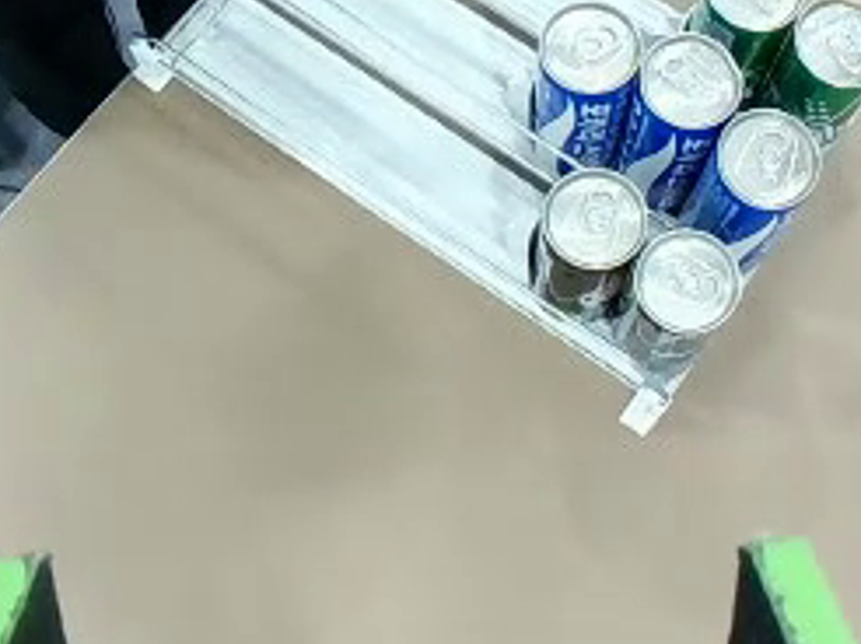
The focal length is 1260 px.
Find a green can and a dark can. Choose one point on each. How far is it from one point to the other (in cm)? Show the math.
Green can: pixel (827, 75), depth ≈ 60.1 cm
Dark can: pixel (593, 208), depth ≈ 60.5 cm
Difference in the image plane ≈ 13.6 cm
Depth difference = 60.5 − 60.1 = 0.4 cm
Total distance = √(difference in the image plane² + depth difference²) = √(13.6² + 0.4²) = 13.6 cm
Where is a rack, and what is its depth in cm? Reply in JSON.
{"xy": [369, 33], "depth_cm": 77.4}
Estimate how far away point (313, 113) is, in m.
0.76
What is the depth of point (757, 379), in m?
0.69
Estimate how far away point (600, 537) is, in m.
0.67
